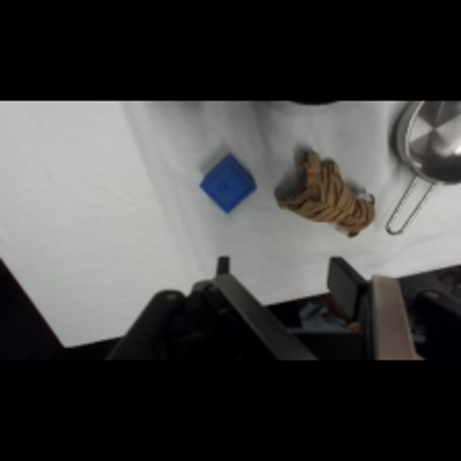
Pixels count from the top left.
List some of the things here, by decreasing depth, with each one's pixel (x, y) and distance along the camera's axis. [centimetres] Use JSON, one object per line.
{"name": "stainless steel pan", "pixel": [429, 132], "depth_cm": 34.6}
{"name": "blue cube", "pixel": [227, 184], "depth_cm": 33.3}

